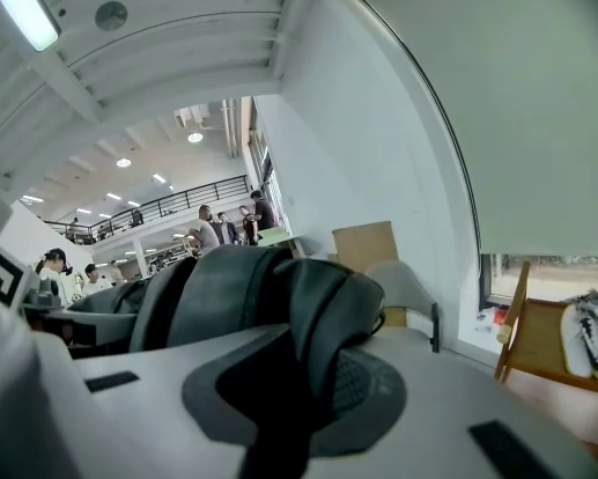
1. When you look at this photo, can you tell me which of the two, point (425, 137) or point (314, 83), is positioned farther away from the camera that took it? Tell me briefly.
Comparing how far point (425, 137) and point (314, 83) are from the camera, the farther is point (314, 83).
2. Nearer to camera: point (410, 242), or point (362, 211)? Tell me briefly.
In the comparison between point (410, 242) and point (362, 211), the closer to the camera is point (410, 242).
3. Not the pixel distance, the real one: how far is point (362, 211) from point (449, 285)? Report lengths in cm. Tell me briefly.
The distance from point (362, 211) to point (449, 285) is 66 centimeters.
